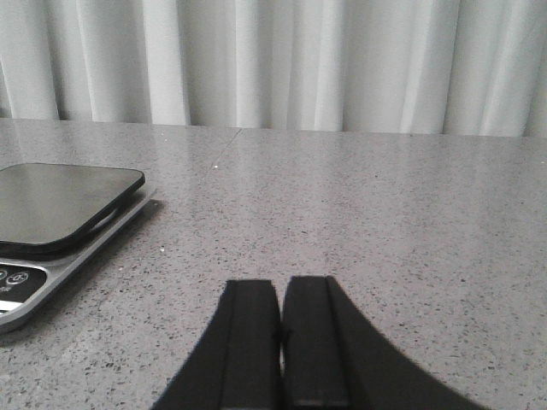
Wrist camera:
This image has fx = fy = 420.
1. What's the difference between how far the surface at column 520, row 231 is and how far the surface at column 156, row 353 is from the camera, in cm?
13.2
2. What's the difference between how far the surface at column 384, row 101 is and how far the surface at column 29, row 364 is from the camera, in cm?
45.4
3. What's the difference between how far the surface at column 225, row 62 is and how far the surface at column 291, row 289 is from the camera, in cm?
62.0
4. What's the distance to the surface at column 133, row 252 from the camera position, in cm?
33.8
